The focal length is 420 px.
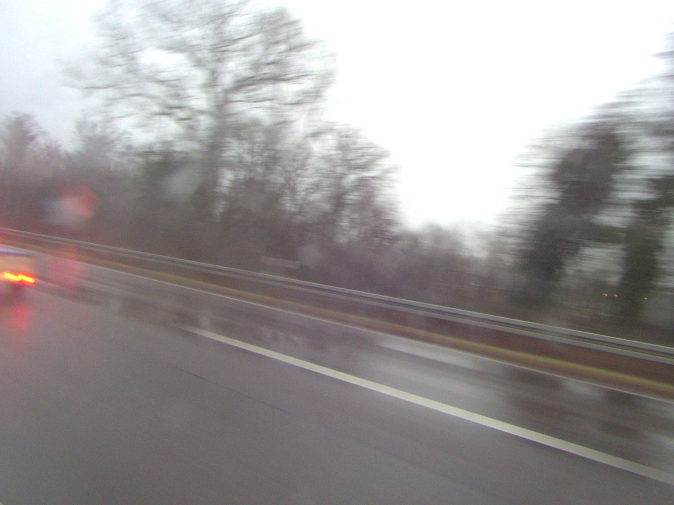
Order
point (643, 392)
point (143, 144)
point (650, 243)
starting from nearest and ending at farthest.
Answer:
point (643, 392) < point (650, 243) < point (143, 144)

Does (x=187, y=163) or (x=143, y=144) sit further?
(x=187, y=163)

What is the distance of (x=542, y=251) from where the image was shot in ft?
85.5

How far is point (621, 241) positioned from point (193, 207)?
29.4 meters

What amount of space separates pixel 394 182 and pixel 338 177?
23.0ft

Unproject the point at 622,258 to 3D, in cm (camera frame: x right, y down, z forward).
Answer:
(1295, 27, 1803)

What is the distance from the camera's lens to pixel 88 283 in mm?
7832

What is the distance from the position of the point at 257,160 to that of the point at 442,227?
32.5 meters

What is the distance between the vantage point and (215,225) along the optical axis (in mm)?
35576

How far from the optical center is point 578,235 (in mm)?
26141

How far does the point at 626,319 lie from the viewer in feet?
56.1

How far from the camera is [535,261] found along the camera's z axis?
26737mm

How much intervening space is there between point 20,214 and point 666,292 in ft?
68.9

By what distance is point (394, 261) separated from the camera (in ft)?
118

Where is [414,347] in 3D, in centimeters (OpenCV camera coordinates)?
(172, 203, 905)

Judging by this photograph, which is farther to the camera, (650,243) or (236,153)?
(236,153)

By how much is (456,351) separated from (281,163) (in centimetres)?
2441

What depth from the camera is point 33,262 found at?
291 inches

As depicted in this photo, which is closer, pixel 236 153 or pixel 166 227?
pixel 166 227

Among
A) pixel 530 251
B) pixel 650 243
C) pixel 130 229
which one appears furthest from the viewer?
pixel 130 229

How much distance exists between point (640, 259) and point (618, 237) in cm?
125

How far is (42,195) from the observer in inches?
292

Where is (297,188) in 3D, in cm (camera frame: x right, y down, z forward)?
(-291, -464, 3158)
